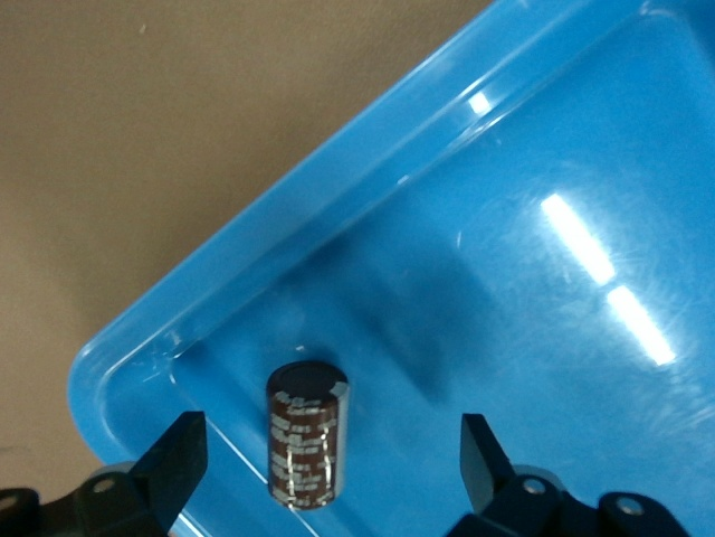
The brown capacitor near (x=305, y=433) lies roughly 0.022 m from the fingertips.
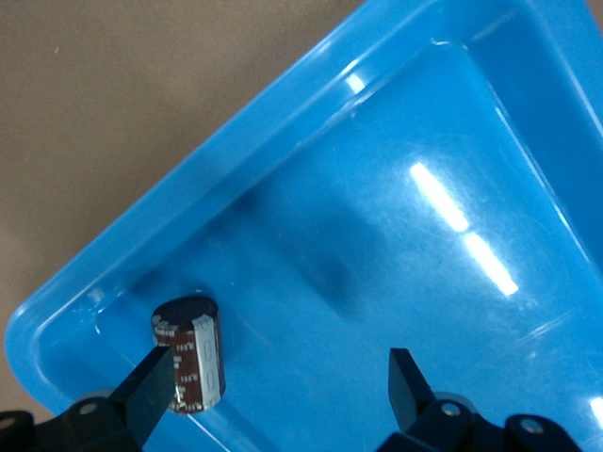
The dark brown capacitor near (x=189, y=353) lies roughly 0.041 m from the fingertips.
